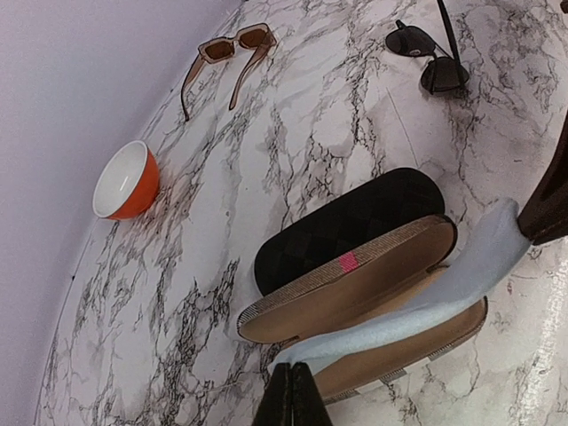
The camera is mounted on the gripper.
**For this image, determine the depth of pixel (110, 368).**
It's about 30.4 centimetres away.

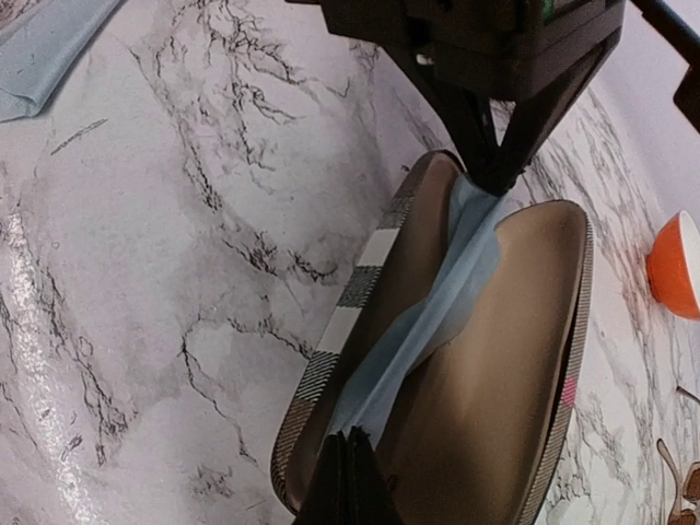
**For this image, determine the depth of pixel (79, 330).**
It's about 11.2 centimetres away.

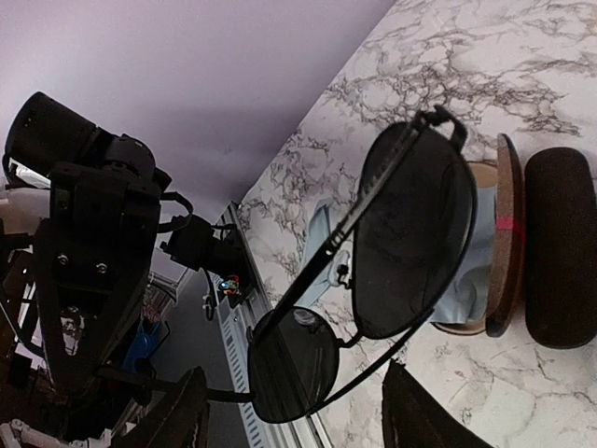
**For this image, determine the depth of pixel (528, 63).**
It's about 27.7 centimetres away.

